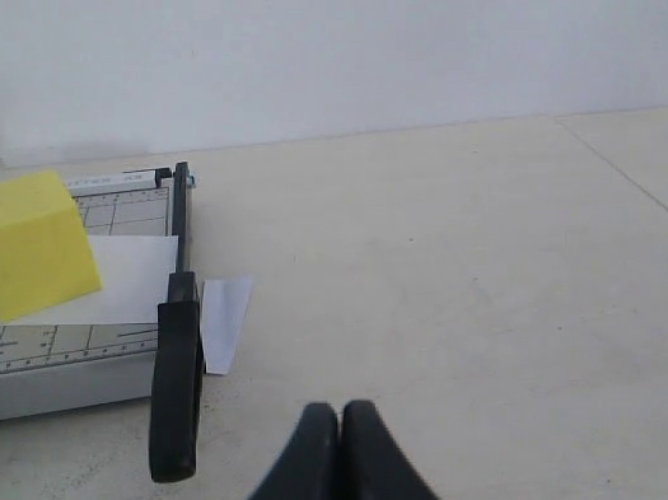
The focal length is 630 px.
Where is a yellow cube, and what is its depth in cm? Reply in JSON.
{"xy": [20, 223], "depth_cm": 35.0}
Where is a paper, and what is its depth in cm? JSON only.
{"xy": [136, 263], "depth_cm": 41.6}
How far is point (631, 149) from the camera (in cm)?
61.2
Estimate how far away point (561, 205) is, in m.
0.529
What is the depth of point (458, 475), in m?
0.316
